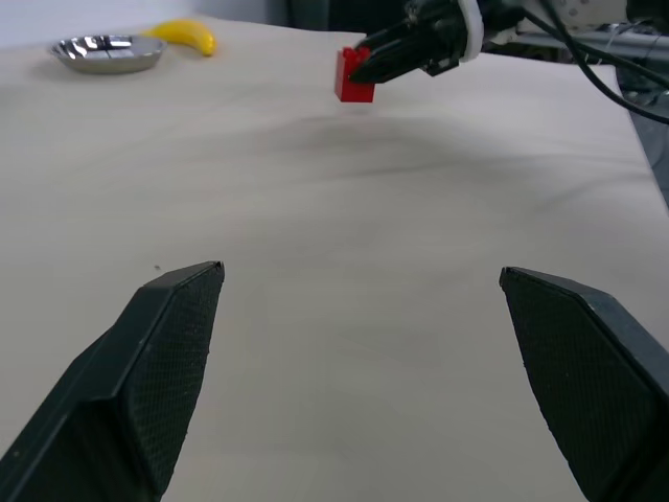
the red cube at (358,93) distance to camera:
39.7 centimeters
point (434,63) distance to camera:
35.7 centimeters
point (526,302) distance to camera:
9.0 centimeters
